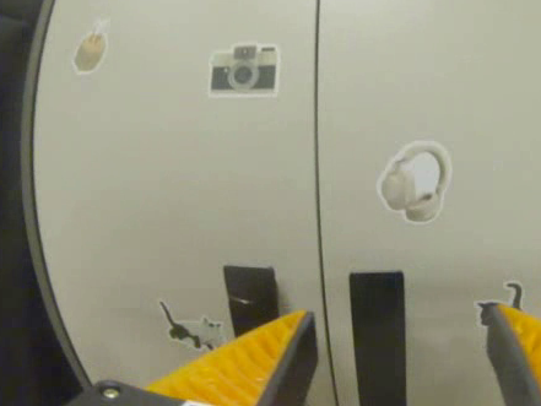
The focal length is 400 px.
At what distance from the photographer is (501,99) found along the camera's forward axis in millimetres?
180

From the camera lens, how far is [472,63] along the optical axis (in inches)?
7.16

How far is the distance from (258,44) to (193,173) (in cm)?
9.4

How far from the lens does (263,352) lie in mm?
132

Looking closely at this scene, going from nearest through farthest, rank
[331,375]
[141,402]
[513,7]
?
[141,402]
[513,7]
[331,375]

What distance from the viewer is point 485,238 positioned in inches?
7.55

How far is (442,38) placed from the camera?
0.186 metres

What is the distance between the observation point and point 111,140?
0.255 metres

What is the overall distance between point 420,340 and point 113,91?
26.6cm

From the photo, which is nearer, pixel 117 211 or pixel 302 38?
pixel 302 38

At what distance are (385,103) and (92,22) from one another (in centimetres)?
23.5

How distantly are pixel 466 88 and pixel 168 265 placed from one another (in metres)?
0.218

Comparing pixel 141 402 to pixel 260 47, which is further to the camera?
pixel 260 47

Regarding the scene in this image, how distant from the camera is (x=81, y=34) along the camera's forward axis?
261 millimetres

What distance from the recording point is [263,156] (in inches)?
8.77

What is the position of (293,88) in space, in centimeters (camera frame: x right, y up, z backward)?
(1.1, 7.2, -21.3)

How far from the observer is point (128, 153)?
251 mm

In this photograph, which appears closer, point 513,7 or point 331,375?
point 513,7

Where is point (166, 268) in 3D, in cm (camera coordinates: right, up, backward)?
(-7.0, -4.8, -25.2)

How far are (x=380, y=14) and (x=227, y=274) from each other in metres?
0.194

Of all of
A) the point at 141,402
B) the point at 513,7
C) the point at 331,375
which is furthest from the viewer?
the point at 331,375

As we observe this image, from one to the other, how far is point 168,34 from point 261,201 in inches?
5.41

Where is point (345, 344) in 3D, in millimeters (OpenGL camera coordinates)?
(39, -97, -224)
